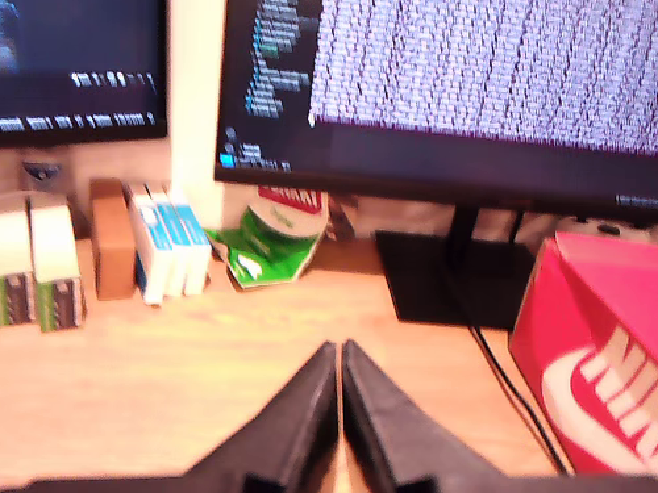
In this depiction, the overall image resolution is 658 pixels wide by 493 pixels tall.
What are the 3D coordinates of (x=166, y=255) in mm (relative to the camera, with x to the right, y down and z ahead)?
(-142, 8, 520)

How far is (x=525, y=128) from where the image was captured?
526 mm

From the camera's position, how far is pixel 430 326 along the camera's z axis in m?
0.559

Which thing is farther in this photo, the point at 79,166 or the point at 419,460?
the point at 79,166

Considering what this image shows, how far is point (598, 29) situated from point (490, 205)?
0.563ft

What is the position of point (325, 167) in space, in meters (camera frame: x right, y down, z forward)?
(-0.003, -0.070, 0.524)

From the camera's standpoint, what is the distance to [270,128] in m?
0.504

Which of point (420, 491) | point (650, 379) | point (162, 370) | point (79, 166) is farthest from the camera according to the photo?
point (79, 166)

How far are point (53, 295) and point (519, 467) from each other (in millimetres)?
368

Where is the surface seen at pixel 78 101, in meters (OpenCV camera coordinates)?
(-0.215, -0.124, 0.508)

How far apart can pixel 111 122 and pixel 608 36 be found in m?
0.434

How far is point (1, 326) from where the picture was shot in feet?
1.565

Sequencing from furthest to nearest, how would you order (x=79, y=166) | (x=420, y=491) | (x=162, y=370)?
(x=79, y=166) > (x=162, y=370) > (x=420, y=491)

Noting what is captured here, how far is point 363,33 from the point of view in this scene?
18.79 inches

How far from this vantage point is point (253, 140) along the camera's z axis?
1.663ft

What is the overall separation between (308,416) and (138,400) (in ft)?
1.199

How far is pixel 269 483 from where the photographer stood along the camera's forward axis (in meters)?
0.069

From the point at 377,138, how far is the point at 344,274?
166 millimetres

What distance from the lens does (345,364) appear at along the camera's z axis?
0.118 metres

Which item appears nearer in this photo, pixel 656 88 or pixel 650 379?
pixel 650 379

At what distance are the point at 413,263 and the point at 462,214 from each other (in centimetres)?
7.5

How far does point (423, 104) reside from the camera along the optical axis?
0.507 meters

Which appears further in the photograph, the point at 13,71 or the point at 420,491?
the point at 13,71
